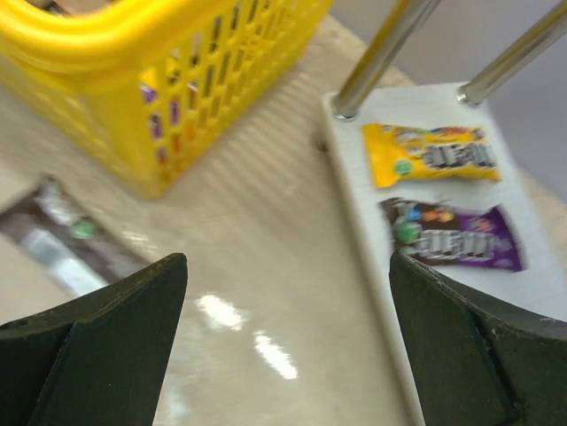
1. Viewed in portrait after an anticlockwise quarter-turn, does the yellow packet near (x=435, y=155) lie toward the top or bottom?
Top
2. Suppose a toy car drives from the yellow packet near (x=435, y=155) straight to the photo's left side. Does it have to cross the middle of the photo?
Yes
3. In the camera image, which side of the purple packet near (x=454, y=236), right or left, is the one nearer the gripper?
Left
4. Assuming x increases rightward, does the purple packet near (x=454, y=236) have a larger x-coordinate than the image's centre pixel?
Yes
